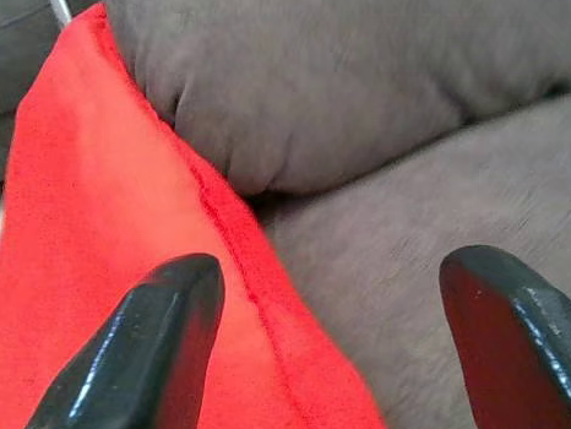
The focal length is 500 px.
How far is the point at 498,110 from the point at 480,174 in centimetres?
5.4

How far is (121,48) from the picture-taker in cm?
26.7

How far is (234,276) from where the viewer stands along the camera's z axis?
7.26 inches

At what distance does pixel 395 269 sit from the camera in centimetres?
21.5

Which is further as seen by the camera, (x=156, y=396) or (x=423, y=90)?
(x=423, y=90)

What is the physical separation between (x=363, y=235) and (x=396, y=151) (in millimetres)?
55

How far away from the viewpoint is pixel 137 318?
0.071 meters

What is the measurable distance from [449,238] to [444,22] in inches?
4.39

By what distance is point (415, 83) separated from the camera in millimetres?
251

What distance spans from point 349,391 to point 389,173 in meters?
0.128

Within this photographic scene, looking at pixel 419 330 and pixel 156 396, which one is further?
pixel 419 330

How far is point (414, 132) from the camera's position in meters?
0.260

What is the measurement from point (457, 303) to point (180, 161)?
0.158m

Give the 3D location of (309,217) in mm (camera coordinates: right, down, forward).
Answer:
(12, 2, 255)

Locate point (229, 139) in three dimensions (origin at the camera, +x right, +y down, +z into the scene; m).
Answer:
(-0.027, -0.037, 0.242)

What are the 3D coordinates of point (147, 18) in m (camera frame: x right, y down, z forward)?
(-0.068, -0.097, 0.247)

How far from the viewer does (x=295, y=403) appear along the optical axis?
5.91 inches

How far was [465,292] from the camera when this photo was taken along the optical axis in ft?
0.304

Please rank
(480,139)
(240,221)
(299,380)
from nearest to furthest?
(299,380), (240,221), (480,139)

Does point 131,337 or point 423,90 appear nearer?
point 131,337

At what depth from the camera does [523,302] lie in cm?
7.2

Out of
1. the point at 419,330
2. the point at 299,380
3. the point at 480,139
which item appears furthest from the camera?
the point at 480,139

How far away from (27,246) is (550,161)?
10.71 inches
